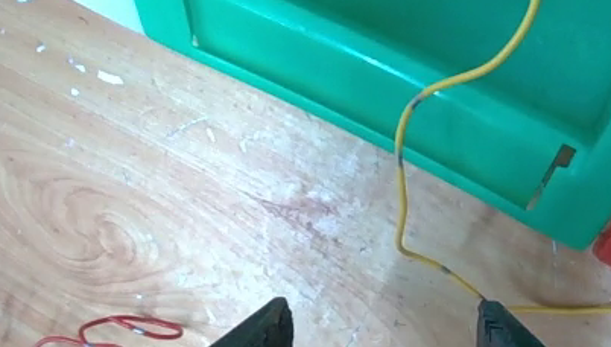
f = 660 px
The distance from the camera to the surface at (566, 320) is 6.6 inches.
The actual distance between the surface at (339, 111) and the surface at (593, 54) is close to 2.7 inches.
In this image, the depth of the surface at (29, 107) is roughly 9.0 inches.
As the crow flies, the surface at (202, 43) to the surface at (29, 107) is 3.5 inches.
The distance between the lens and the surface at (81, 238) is 8.7 inches.
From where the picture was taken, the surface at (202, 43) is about 6.5 inches away.
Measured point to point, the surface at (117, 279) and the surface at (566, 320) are 5.5 inches apart.
